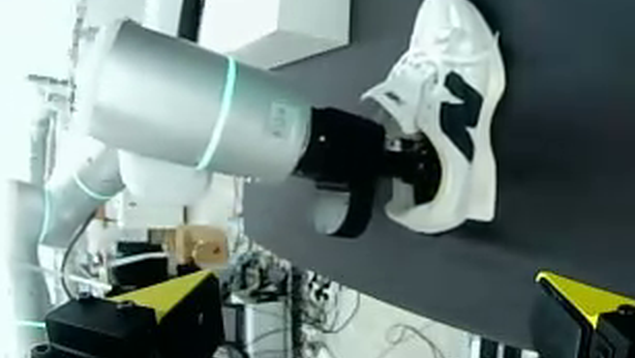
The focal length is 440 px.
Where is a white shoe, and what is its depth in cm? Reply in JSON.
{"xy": [443, 92], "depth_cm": 47.0}
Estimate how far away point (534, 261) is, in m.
0.446
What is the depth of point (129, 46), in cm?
27.8
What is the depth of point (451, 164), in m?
0.456
